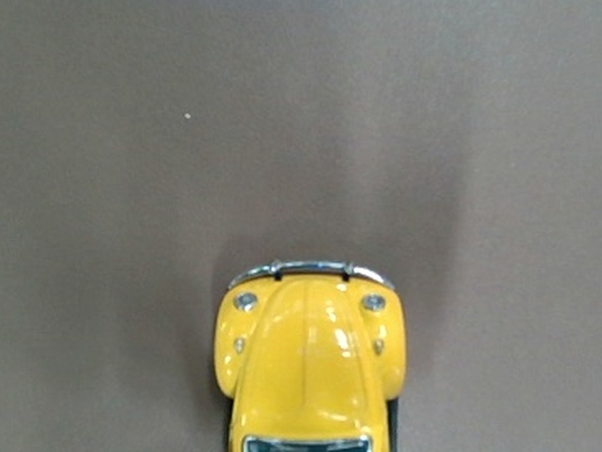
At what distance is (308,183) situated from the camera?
0.16m

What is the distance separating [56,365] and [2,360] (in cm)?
1.4

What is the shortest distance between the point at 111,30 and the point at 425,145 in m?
0.08

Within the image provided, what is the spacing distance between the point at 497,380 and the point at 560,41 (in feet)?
0.30

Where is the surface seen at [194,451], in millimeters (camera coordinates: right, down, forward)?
(-29, 61, 172)

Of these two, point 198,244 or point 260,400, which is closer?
point 260,400

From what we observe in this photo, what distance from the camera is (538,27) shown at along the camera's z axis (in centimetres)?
15.9

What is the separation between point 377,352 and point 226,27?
0.09 m

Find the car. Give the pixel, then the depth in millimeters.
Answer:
(308, 442), 141 millimeters

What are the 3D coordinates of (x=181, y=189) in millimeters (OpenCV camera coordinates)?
(-30, -9, 164)

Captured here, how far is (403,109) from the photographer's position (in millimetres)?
162

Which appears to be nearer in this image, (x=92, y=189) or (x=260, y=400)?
(x=260, y=400)

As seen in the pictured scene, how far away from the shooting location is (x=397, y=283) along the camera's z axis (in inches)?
6.58

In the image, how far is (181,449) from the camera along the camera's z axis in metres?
0.17

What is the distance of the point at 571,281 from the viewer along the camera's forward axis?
167 mm

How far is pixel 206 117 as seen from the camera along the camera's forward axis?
0.532ft

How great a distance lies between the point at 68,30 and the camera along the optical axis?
0.524 ft
